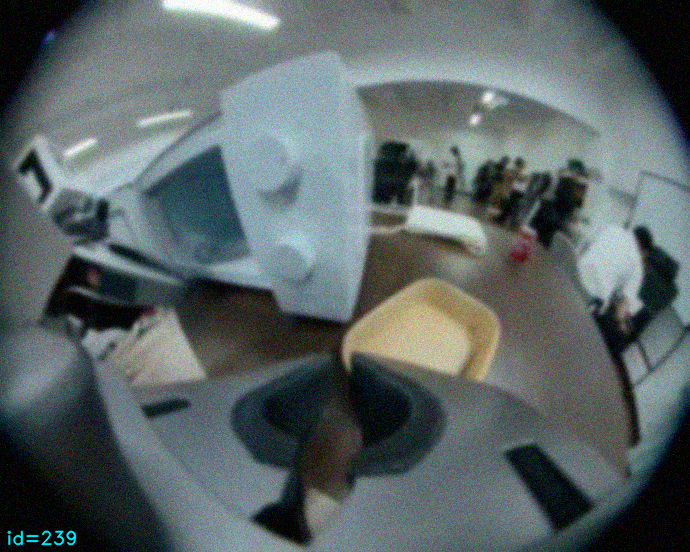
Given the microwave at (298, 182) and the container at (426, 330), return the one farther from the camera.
the container
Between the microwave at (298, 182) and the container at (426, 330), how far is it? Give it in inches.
It's about 7.6 in.
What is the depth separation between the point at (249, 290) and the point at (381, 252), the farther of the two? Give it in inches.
Estimated 3.2 in.
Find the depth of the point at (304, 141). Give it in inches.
The point at (304, 141) sits about 3.3 in away.
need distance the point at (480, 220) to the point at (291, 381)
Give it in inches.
The distance is about 153.8 in.
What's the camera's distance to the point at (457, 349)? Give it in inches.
Around 5.9 in.
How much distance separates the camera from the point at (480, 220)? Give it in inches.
Close to 102.4 in.
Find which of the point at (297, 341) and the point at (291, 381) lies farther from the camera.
The farther one is the point at (297, 341).
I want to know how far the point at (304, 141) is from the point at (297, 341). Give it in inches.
They're about 7.8 in apart.
